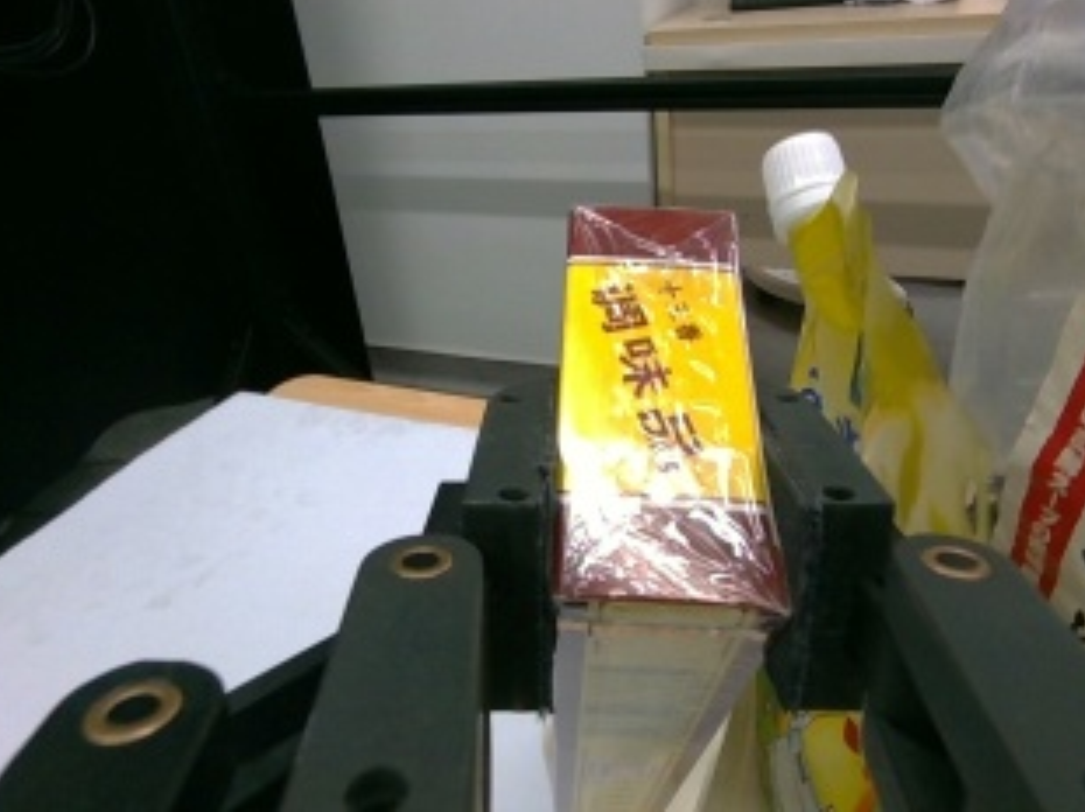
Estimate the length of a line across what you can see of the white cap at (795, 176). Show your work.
Actual span: about 2.0 cm
Endpoints: (771, 203), (830, 139)
Span in the image = sqrt((830 - 771)^2 + (203 - 139)^2) = 87 px
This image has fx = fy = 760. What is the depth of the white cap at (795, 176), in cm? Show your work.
Depth = focal length * actual span / span in the image = 760 * 2.0 / 87 = 17.5 cm
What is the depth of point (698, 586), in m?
0.08
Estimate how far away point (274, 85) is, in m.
1.25
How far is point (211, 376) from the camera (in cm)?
154.9
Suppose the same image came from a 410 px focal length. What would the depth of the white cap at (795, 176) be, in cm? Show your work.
Depth = focal length * actual span / span in the image = 410 * 2.0 / 87 = 9.4 cm
